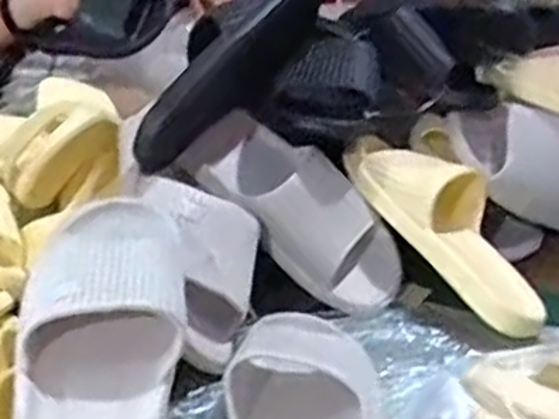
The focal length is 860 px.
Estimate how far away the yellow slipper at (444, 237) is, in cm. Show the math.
Edges: (366, 135), (546, 320)
Actual size across the view ≈ 24.5 cm
Size in the image = √((546 − 366)² + (320 − 135)²) = 258 px
Distance = focal length × actual size ÷ size in the image = 860 × 24.5 ÷ 258 = 81.7 cm
